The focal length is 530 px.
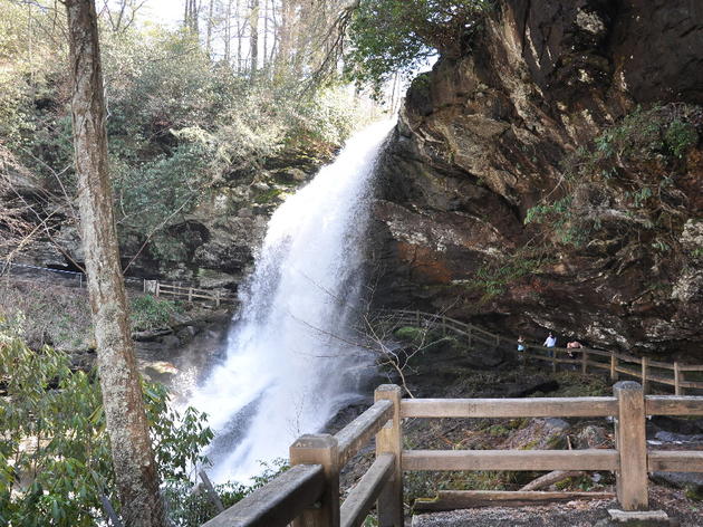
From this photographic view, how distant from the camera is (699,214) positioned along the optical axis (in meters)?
9.00

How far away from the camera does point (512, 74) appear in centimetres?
955

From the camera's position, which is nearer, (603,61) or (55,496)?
(55,496)

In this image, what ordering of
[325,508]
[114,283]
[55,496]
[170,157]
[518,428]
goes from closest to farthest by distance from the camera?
[325,508], [55,496], [114,283], [518,428], [170,157]

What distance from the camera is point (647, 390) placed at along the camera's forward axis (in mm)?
12156

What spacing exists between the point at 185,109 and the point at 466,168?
14.1 metres

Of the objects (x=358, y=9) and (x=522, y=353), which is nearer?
(x=358, y=9)

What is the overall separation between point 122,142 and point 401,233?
12.3 metres

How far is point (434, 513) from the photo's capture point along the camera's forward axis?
14.1ft

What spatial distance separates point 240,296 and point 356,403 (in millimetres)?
8822

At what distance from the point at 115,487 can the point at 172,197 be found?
54.6 ft

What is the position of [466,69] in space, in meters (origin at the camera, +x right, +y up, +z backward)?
(2.30, 3.85, -10.52)

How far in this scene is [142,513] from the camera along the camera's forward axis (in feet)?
16.3

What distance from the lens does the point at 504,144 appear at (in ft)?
37.0

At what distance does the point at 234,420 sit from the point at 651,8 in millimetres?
12962

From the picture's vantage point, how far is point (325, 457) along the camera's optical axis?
2.22m

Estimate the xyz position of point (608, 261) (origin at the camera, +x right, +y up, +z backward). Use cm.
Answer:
(585, 4, -1202)

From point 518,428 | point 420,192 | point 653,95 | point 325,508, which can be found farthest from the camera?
point 420,192

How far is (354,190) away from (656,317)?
376 inches

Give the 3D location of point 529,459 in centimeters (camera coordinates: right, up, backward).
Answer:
(129, -142, -384)

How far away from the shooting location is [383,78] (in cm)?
1184

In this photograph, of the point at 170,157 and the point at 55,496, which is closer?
the point at 55,496

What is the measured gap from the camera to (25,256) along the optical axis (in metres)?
20.7
